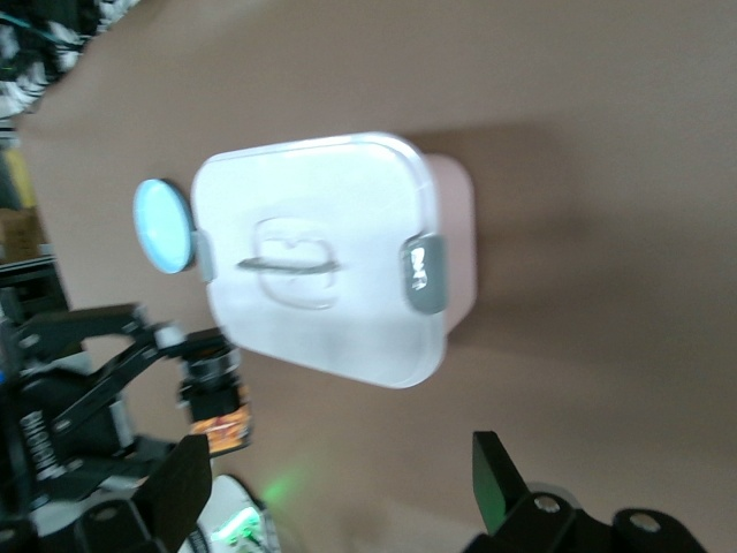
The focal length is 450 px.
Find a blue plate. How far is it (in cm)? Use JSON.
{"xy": [161, 224], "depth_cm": 87.4}
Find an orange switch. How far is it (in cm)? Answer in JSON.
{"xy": [221, 426], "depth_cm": 27.3}
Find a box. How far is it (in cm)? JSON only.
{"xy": [328, 270], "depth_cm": 43.3}
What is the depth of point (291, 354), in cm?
50.7
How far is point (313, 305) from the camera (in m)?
0.462
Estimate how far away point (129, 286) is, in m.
1.059
